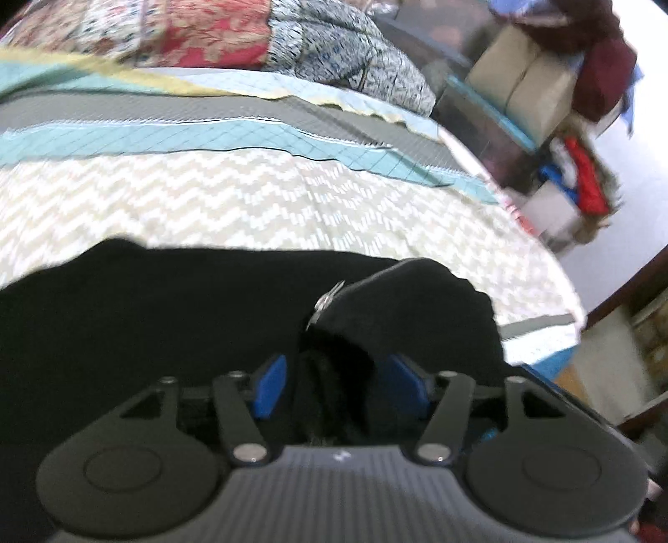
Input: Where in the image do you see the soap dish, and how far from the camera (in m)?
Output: I don't see the soap dish anywhere in the frame.
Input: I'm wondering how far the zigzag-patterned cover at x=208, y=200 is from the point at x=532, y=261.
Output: A straight line from the point at x=532, y=261 to the zigzag-patterned cover at x=208, y=200 would be 0.509m long.
